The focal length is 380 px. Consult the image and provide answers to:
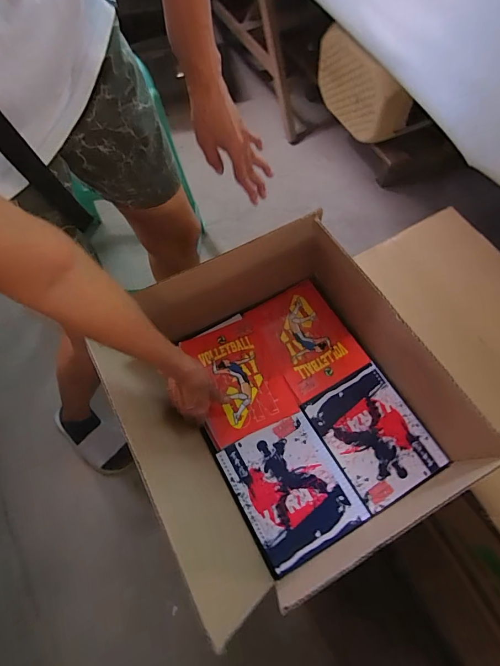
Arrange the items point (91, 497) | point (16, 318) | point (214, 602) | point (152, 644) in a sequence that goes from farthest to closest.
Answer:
1. point (16, 318)
2. point (91, 497)
3. point (152, 644)
4. point (214, 602)

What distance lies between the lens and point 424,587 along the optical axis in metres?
0.81

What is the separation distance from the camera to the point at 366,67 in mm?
1105

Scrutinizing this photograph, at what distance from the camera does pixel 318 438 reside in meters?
0.63

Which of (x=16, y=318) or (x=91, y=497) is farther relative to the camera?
(x=16, y=318)

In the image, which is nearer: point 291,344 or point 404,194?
point 291,344

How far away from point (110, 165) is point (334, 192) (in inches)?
42.72

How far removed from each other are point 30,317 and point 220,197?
0.73 meters

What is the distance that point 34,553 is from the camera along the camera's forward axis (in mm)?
964

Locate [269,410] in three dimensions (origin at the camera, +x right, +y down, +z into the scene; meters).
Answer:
(0.033, 0.131, 0.646)

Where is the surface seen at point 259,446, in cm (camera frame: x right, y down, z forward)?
(1.6, 18.7, 62.7)

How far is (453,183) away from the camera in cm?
130.0

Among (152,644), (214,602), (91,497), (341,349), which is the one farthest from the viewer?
(91,497)

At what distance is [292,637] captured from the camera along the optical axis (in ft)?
2.79

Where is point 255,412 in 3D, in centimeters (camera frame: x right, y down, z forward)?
(0.9, 13.5, 64.7)

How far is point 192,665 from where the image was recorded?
860 mm

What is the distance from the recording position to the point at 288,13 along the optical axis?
1.57 m

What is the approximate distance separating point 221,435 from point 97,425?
1.716ft

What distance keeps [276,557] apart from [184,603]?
1.806 feet

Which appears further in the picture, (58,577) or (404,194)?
(404,194)

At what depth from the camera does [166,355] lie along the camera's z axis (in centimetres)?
46.2

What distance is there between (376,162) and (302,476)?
1251mm

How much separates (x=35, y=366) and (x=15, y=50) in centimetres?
103.4
